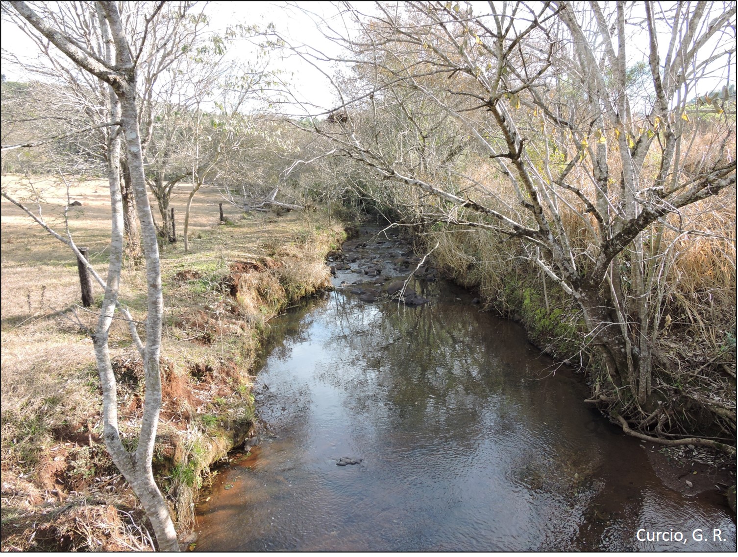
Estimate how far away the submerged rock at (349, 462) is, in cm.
534.4
